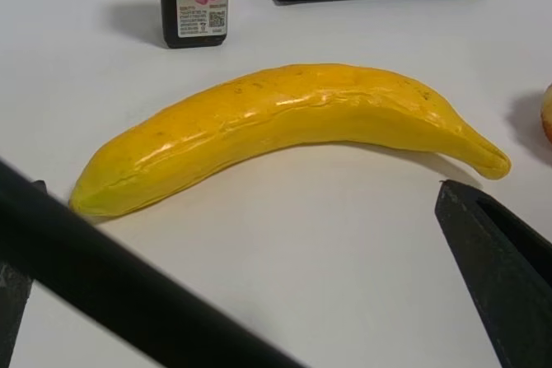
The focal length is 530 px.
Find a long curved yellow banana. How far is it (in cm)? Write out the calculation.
Position in the image: (305, 104)
Edges: (97, 151), (458, 115)
Span in the image = √((458 - 97)² + (151 - 115)²) = 363 px
Actual span ≈ 17.0 cm
Depth = focal length · actual span / span in the image = 530 · 17.0 / 363 = 24.8 cm
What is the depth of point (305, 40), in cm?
35.5
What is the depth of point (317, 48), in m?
0.348
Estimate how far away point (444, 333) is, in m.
0.197
